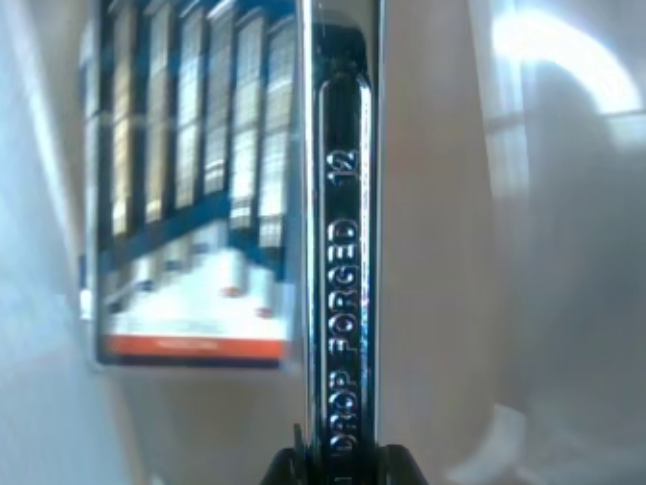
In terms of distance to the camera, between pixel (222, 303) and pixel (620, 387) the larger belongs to pixel (620, 387).
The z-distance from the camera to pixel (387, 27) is 21.9 centimeters.
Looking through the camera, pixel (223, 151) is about 20.8 centimeters away.
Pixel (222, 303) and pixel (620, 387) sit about 16.9 centimeters from each other.
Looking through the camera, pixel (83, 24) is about 21.0 centimeters away.
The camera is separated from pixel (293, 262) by 21.7 centimeters.
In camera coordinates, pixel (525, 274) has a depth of 24.1 centimeters.
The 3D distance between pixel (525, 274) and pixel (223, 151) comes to 12.4 centimeters.
